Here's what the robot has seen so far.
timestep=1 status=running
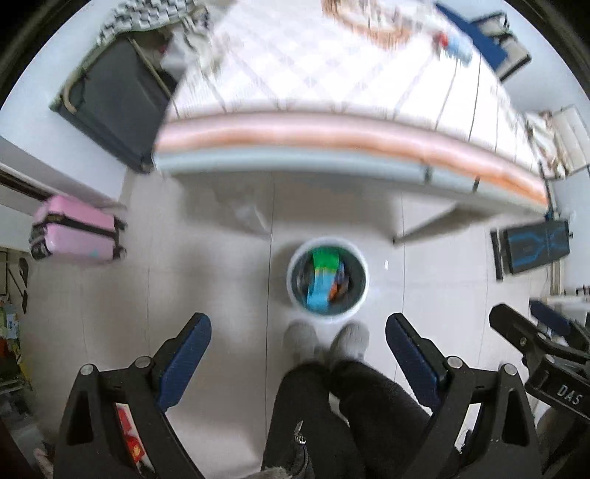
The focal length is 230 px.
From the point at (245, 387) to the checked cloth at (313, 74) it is 1032 mm.
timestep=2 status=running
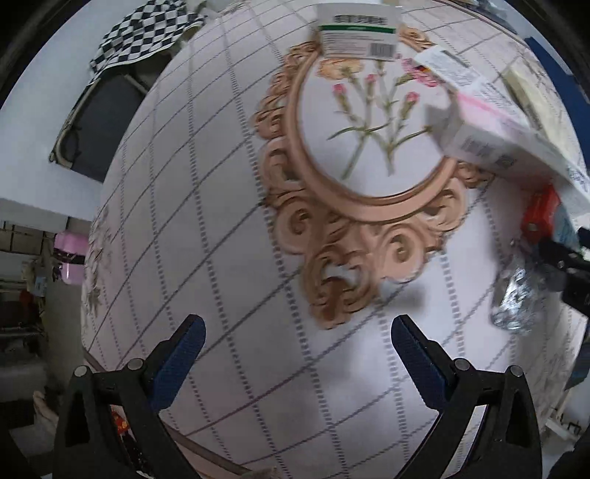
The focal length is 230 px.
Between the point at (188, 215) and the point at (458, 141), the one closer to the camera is the point at (458, 141).
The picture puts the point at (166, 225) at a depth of 176 mm.
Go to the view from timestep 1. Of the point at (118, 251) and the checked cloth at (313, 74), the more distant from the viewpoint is the point at (118, 251).
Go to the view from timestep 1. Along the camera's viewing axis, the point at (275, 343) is 854 mm out.
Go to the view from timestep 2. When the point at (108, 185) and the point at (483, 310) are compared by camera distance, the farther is the point at (108, 185).
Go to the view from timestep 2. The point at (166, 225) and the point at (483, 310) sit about 265 mm from each other.
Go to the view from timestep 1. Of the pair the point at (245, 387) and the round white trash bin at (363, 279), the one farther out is the point at (245, 387).
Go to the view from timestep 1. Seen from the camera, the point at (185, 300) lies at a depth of 866 mm.
